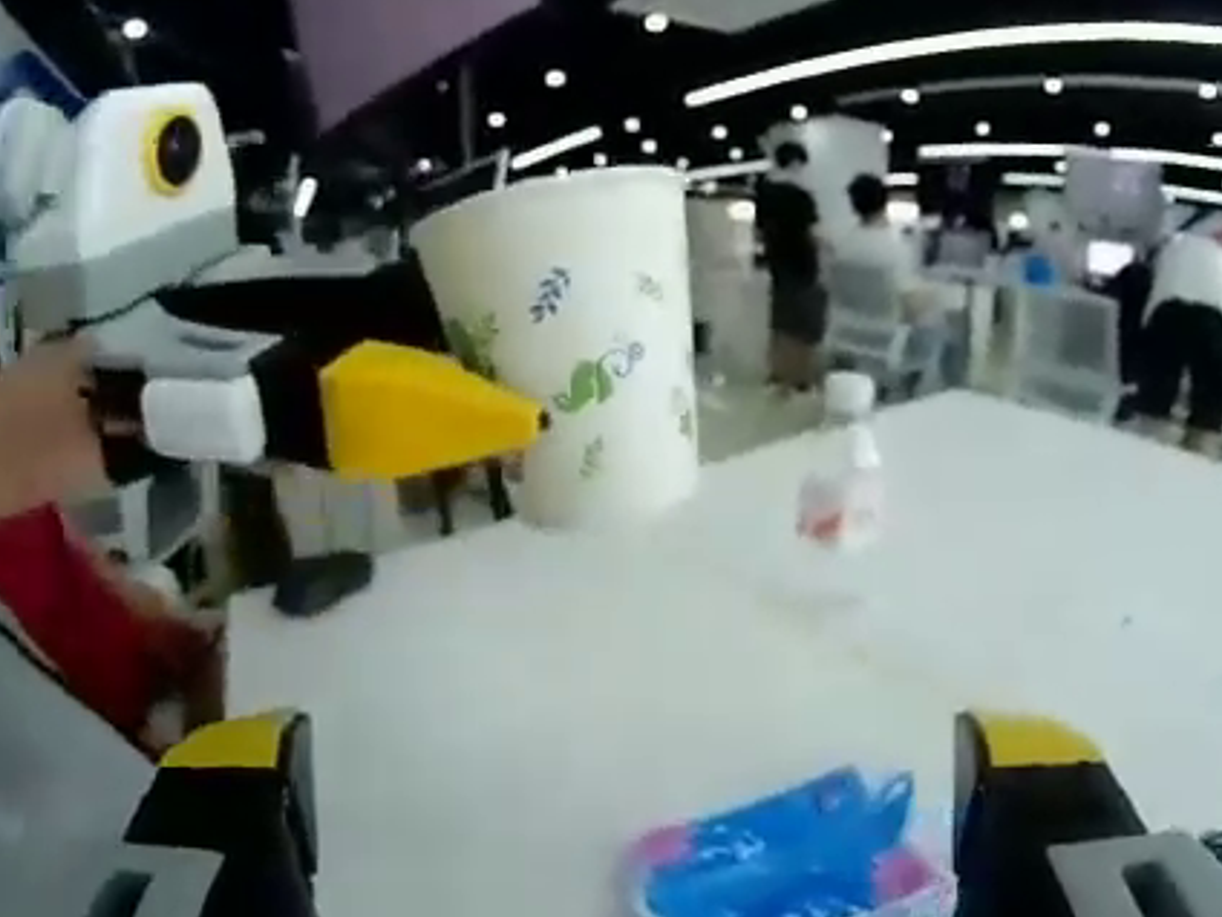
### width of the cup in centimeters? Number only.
5.2

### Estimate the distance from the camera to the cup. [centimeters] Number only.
12.9

